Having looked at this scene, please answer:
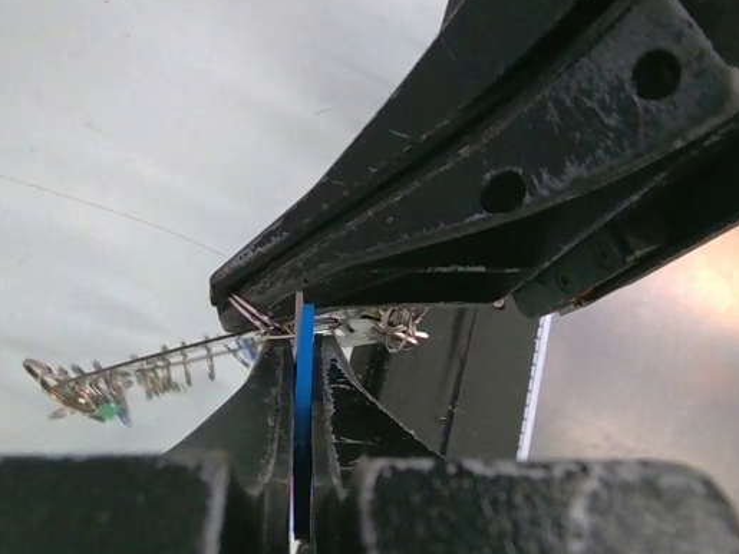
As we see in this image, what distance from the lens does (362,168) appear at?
13.6cm

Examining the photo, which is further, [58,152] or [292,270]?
[58,152]

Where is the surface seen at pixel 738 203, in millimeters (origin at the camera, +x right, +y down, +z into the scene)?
(73, -15, 128)

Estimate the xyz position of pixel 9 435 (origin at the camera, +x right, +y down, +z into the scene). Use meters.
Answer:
(-0.222, 0.098, 0.362)

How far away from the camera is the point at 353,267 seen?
148 millimetres

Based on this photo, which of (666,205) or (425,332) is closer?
(666,205)

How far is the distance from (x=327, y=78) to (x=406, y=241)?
419mm

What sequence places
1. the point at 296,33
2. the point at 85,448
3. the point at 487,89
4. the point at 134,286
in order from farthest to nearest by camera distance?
1. the point at 296,33
2. the point at 134,286
3. the point at 85,448
4. the point at 487,89

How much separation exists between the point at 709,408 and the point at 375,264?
517 millimetres

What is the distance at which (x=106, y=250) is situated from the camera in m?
0.413

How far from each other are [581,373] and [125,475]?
0.528 meters

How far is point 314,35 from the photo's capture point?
1.719 feet

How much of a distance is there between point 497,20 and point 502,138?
0.022m

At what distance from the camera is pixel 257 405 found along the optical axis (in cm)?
9.6

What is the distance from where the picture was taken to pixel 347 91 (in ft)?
1.710

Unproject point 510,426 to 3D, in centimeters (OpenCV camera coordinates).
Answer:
(10.6, 11.4, 48.4)

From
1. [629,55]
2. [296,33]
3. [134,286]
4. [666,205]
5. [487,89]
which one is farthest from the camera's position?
[296,33]

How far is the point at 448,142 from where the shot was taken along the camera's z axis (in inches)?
5.00

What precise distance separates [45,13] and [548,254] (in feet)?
1.484

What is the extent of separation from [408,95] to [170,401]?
33.0 cm

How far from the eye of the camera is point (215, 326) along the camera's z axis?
1.404 feet

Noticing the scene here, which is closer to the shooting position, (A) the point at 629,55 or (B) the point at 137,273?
(A) the point at 629,55

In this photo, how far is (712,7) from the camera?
0.094m
